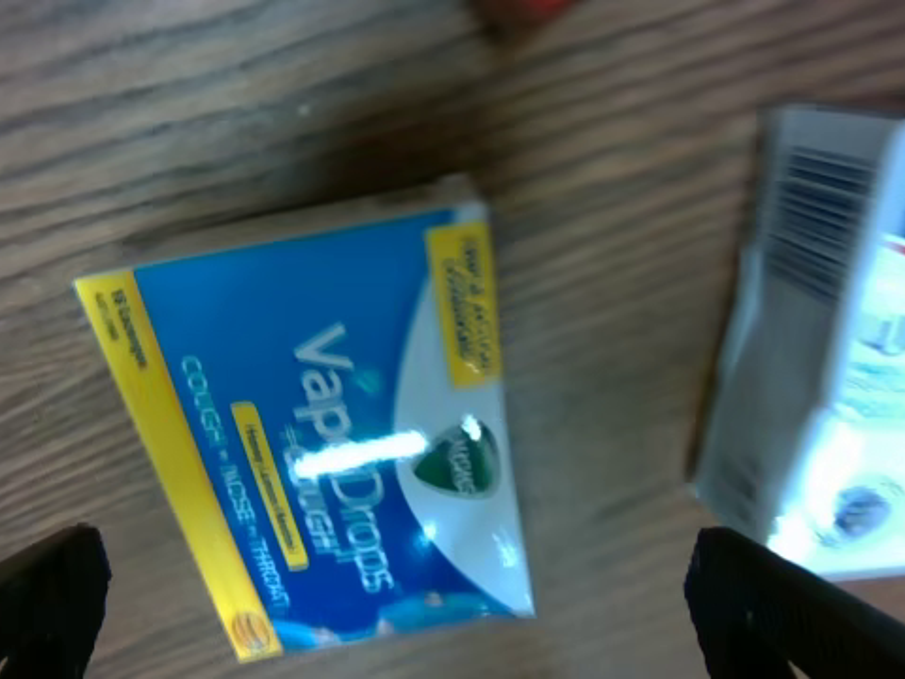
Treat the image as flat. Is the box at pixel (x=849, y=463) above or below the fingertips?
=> The box at pixel (x=849, y=463) appears above the fingertips in the image.
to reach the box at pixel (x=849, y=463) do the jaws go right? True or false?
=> True
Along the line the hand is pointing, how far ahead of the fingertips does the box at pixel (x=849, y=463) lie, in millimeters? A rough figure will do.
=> The box at pixel (x=849, y=463): 37 millimetres.
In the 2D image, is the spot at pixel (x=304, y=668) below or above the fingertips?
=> The spot at pixel (x=304, y=668) appears below the fingertips in the 2D image.
